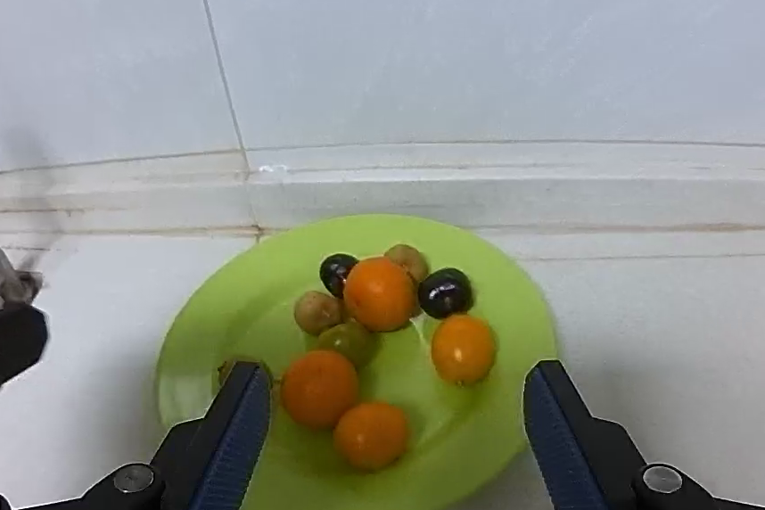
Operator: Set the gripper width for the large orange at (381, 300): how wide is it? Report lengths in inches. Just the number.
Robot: 1.6
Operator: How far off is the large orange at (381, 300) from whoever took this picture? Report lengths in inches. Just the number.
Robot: 11.4
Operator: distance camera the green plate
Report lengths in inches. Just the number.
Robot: 9.4
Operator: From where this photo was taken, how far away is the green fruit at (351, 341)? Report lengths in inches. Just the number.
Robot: 11.2
